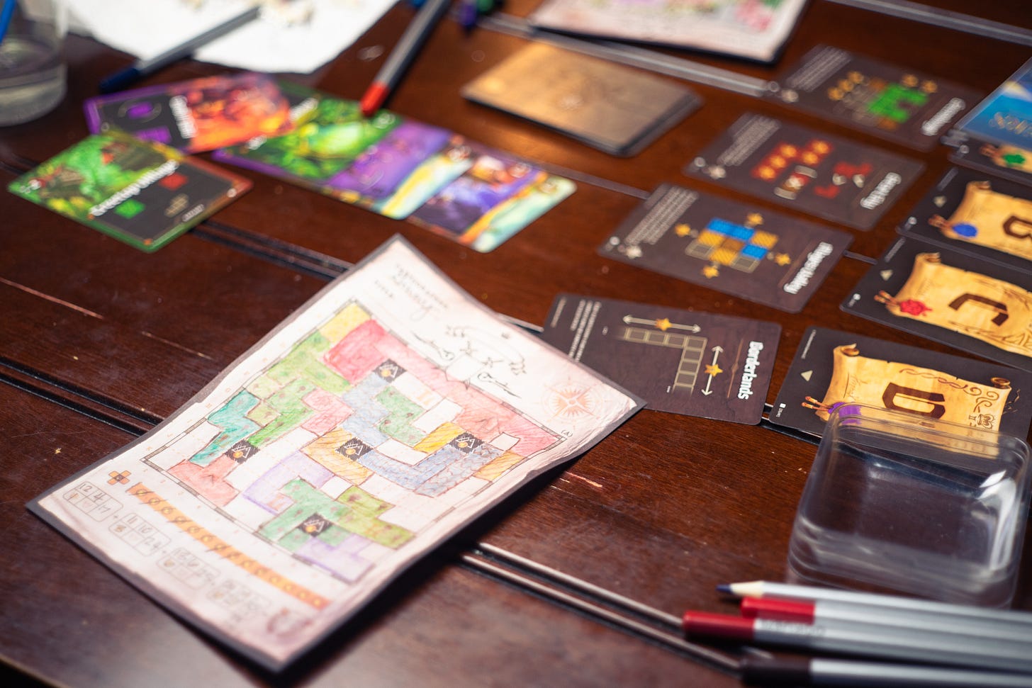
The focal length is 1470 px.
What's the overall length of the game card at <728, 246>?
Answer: Roughly 8.3 centimeters
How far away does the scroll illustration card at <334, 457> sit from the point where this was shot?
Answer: Roughly 48.2 centimeters
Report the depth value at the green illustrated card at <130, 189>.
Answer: Roughly 60.3 centimeters
